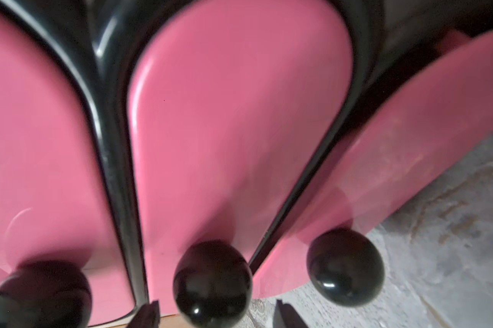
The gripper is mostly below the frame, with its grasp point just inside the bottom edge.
The side-to-side move that centers the gripper on the round black knob seen at <213, 279> is 0.2 cm left.
In the tool frame, the up-or-down offset from the tool line to the round black knob seen at <213, 279> is 1.8 cm up.
